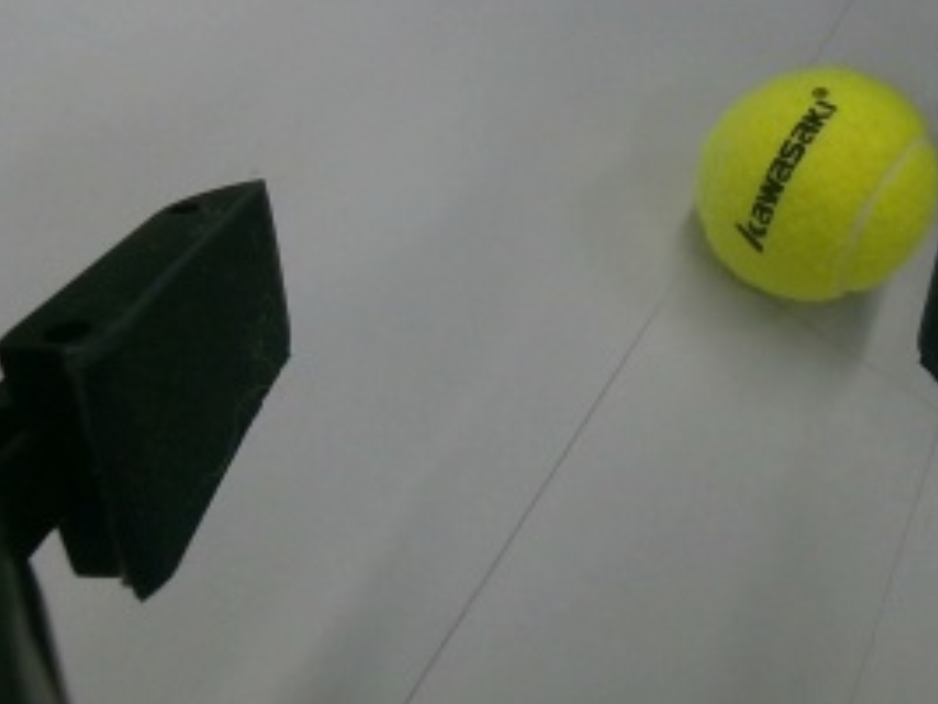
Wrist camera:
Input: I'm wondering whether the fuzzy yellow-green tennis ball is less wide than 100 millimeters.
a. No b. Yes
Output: b.
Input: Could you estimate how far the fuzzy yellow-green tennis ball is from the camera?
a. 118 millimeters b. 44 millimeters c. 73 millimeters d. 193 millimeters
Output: d.
